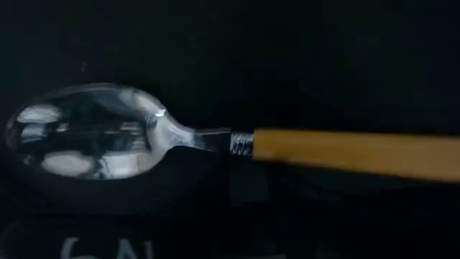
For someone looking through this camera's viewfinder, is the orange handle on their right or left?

Right.

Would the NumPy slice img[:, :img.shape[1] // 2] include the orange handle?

No.

